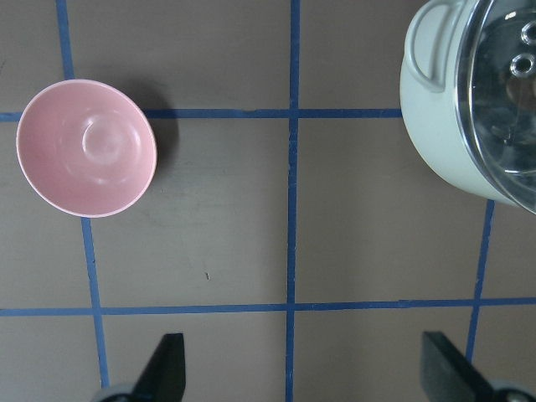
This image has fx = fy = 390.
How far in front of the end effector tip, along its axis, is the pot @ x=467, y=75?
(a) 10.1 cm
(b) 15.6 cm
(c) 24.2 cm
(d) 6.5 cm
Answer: b
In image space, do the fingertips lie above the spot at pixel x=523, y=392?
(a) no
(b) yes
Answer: b
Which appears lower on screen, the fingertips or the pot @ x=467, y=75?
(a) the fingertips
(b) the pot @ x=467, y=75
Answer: a
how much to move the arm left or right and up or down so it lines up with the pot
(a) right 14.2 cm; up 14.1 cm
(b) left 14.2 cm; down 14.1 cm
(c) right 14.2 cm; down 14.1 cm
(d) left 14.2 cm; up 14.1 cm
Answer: a
